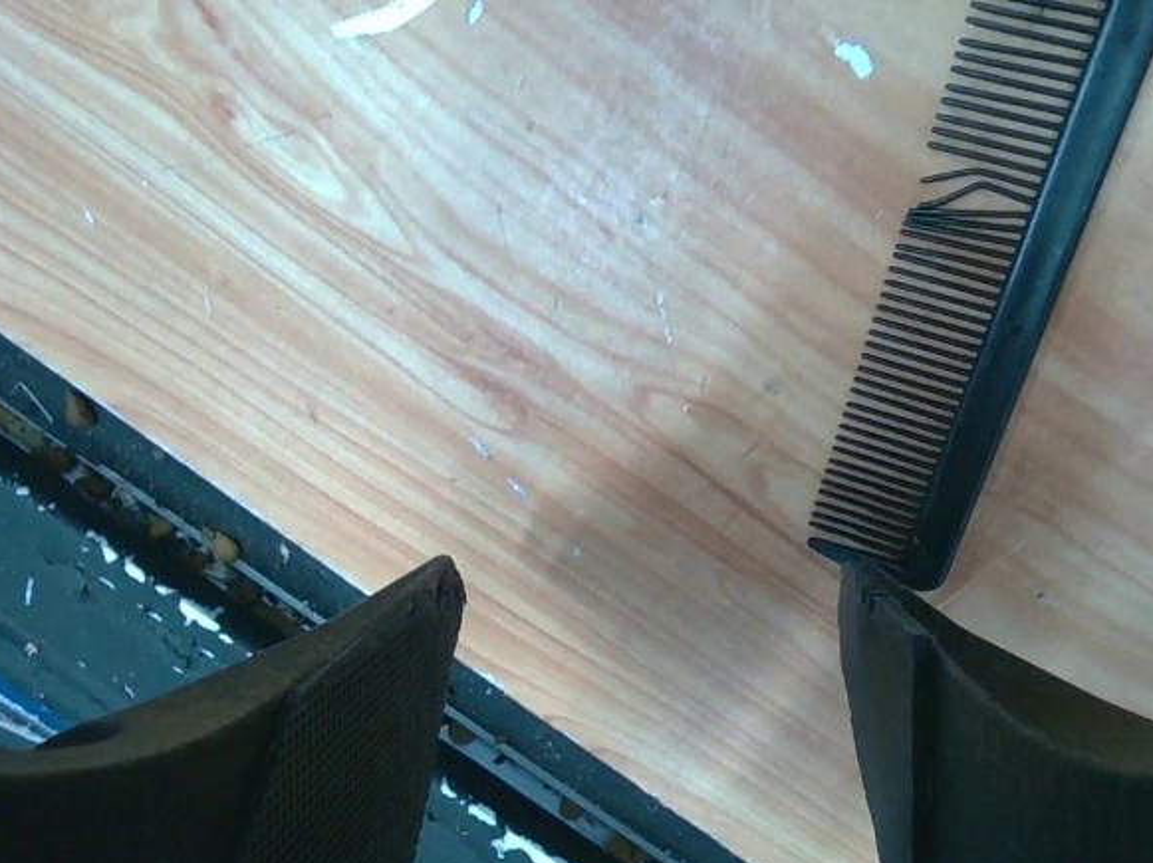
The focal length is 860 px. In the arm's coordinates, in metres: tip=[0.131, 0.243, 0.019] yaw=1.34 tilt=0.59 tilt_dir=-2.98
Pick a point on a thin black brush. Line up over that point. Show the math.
Thin black brush: pixel (1054, 54)
Spot straight below the gripper: (671, 555)
Offset right in the image ≈ 0.056 m
Offset up in the image ≈ 0.083 m
Image right, in the arm's axes = (cos(yaw), sin(yaw)) = (cos(1.34), sin(1.34)) = (0.229, 0.973)
Image up, in the arm's axes = (-sin(yaw), cos(yaw)) = (-0.973, 0.229)
Move = offset right × image right + offset up × image up = 0.056 × (0.229, 0.973) + 0.083 × (-0.973, 0.229) = (-0.068, 0.073) m
Goal = tip + move = (0.131, 0.243) + (-0.068, 0.073) = (0.063, 0.316) m
Length of the move = √((-0.068)² + 0.073²) = 0.100 m
Lined up before moving (within 0.02 m)? 0.100 ≥ 0.02, so no
